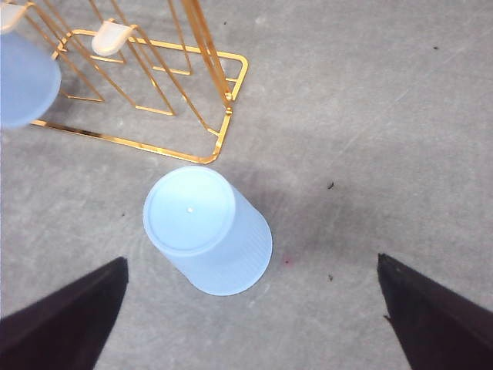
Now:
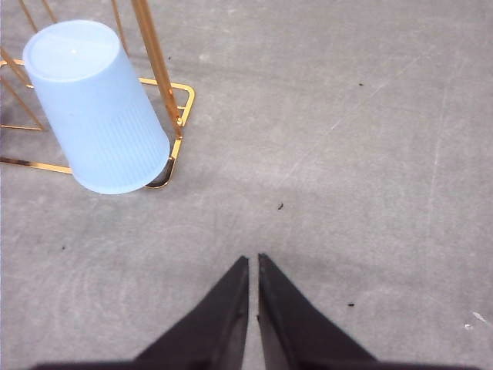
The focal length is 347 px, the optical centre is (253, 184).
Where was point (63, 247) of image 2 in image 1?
[123, 214]
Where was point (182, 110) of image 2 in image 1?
[233, 83]
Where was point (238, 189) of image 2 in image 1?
[287, 165]
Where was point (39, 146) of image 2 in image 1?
[102, 116]
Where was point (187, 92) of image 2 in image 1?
[240, 62]
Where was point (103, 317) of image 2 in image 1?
[156, 282]
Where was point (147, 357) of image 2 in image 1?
on the gripper
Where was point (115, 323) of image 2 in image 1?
[166, 288]
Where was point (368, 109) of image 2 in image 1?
[442, 77]
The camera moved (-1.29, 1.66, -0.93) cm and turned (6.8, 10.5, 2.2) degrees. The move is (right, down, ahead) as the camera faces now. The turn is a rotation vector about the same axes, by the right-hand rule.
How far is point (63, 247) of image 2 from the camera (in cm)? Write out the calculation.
Same point in image 1: (123, 214)
Lens distortion: small
Without the rotation = (123, 214) rotated by (-6.8, -10.5, -2.2) degrees = (43, 268)
Shift in y = 268 − 247 = 21 px
Pixels from centre = 268 − 184 = 84 px
Depth = (focal length × move down − pixels from centre × move ahead) ÷ shift = (347 × 1.66 − 84 × (-0.93)) ÷ 21 = (576.02 − (-78.12)) ÷ 21 = 654.14 ÷ 21 = 31.1 cm
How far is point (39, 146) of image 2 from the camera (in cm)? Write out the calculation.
Same point in image 1: (102, 116)
Lens distortion: small
Without the rotation = (102, 116) rotated by (-6.8, -10.5, -2.2) degrees = (20, 161)
Shift in x = 20 − 39 = -19 px
Pixels from centre = 20 − 253 = -233 px
Depth = (focal length × move right − pixels from centre × move ahead) ÷ shift = (347 × (-1.29) − (-233) × (-0.93)) ÷ (-19) = (-447.63 − 216.69) ÷ (-19) = -664.32 ÷ (-19) = 35.0 cm
